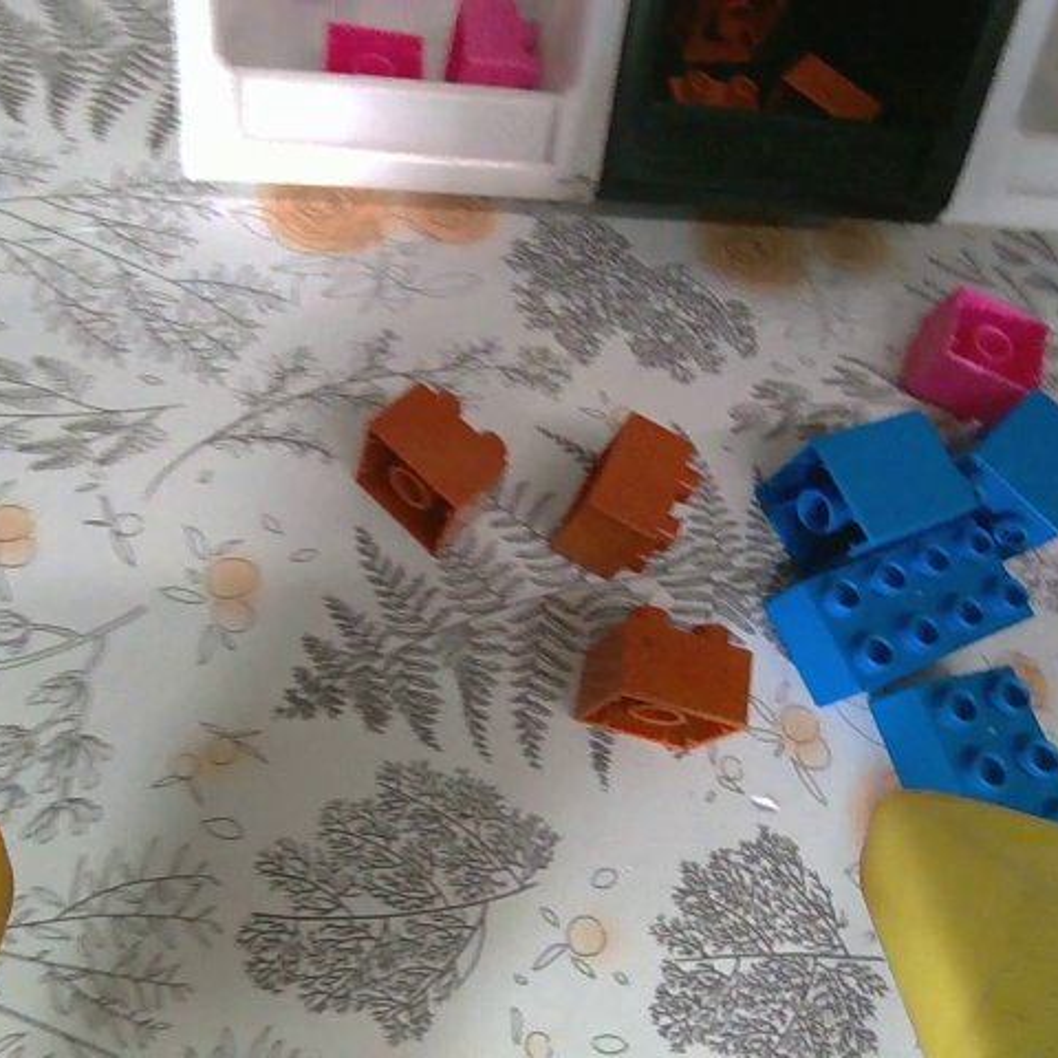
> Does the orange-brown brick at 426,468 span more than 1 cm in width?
yes
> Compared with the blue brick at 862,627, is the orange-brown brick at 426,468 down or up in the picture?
up
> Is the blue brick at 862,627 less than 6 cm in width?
yes
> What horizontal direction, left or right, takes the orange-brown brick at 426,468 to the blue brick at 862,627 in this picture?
right
